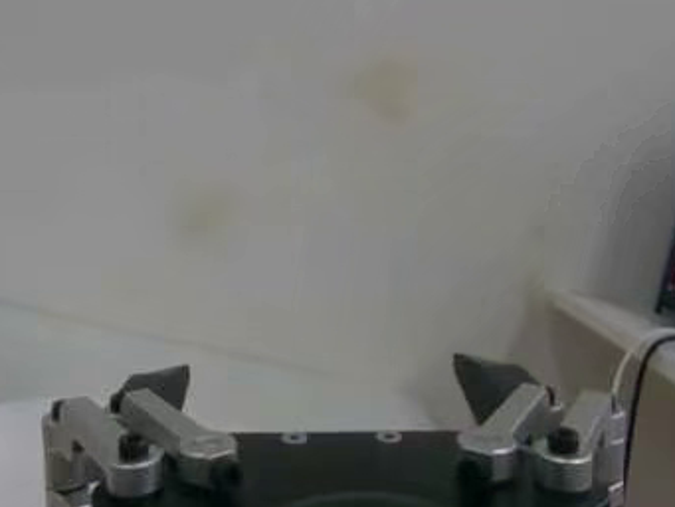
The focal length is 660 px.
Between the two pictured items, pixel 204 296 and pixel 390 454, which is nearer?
pixel 390 454

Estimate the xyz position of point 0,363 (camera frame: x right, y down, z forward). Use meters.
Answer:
(-0.287, 0.093, 0.546)

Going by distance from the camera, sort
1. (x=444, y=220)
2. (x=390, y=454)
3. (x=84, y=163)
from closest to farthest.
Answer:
1. (x=390, y=454)
2. (x=84, y=163)
3. (x=444, y=220)

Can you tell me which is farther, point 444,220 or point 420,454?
point 444,220

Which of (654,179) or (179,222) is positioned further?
(654,179)

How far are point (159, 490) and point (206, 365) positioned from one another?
522 millimetres

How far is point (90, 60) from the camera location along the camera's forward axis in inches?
24.94

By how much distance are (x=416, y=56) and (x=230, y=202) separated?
247 mm

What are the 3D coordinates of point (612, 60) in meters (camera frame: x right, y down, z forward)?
(0.297, -0.209, 0.716)

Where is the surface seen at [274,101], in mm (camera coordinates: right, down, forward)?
(-66, -156, 666)

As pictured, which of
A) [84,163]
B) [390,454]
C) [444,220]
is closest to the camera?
[390,454]

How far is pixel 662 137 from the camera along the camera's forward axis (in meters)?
0.745

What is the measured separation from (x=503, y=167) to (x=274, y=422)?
1.202 ft

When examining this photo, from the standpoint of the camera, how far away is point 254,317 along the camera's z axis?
0.709 m

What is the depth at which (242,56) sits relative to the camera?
25.66 inches

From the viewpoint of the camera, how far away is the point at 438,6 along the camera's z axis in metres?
0.673

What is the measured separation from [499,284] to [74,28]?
526mm

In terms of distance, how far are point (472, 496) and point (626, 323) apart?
0.543 meters

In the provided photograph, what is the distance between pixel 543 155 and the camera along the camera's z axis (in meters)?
0.726

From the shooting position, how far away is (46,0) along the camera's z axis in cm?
61.9

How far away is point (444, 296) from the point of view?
2.430ft

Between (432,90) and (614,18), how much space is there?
0.213 meters

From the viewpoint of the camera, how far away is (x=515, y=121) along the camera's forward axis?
713 millimetres
